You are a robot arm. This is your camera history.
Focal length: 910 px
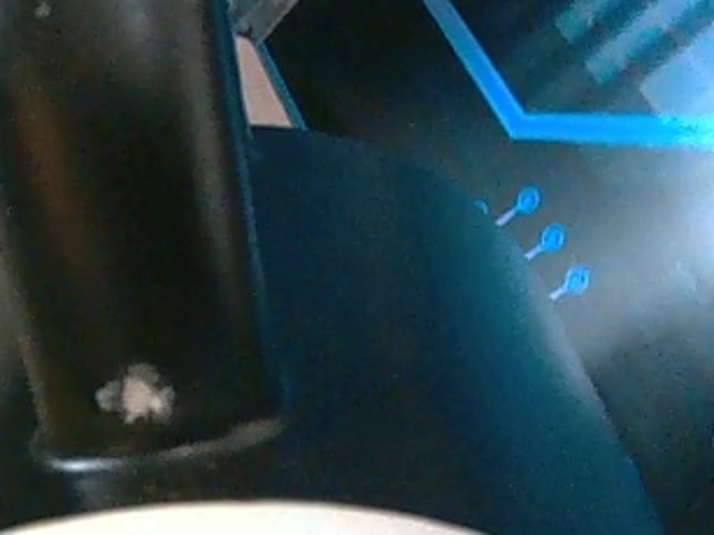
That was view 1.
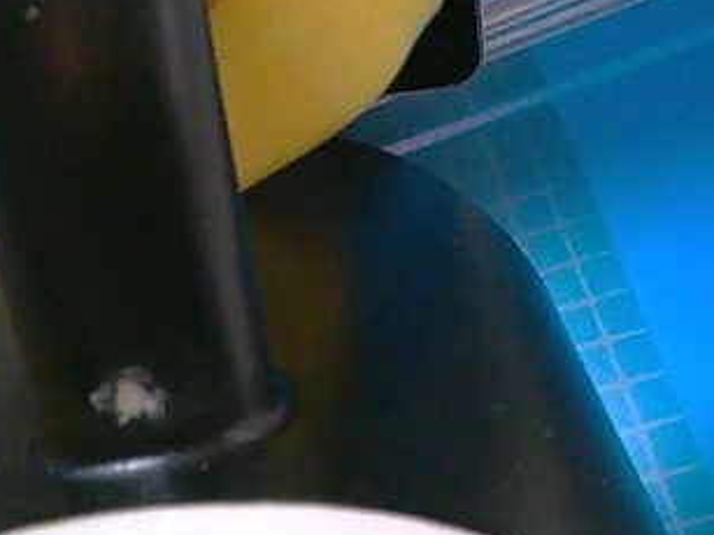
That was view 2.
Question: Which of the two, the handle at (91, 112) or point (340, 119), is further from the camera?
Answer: point (340, 119)

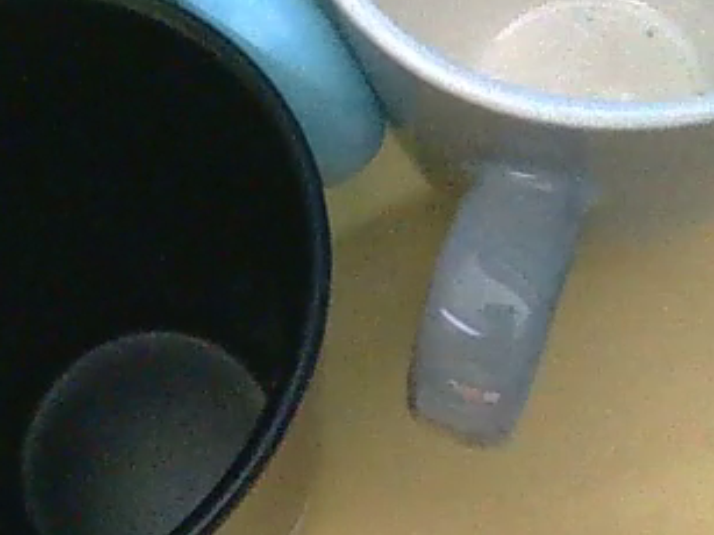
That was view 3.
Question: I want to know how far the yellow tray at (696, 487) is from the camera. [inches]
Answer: 7.2 inches

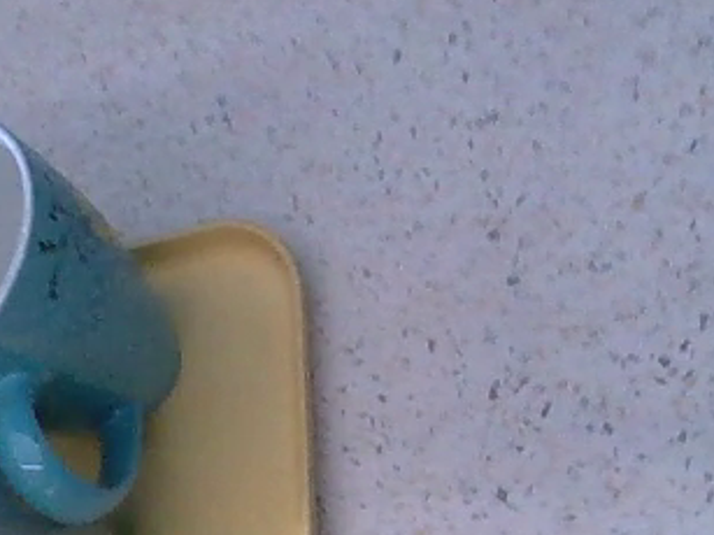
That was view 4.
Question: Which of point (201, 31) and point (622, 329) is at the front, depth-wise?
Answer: point (622, 329)

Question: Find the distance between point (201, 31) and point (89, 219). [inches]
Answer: 6.2 inches

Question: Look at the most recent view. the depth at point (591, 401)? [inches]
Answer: 10.6 inches

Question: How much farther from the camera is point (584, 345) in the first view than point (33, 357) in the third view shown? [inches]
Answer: 18.8 inches

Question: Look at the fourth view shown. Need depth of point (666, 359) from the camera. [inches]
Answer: 10.5 inches

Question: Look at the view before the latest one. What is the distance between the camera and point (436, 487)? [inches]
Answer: 7.4 inches

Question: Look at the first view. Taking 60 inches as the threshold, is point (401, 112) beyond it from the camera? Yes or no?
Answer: no

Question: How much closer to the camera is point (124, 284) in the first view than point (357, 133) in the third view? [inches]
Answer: 2.9 inches

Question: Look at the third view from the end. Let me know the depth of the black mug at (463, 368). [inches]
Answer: 2.8 inches

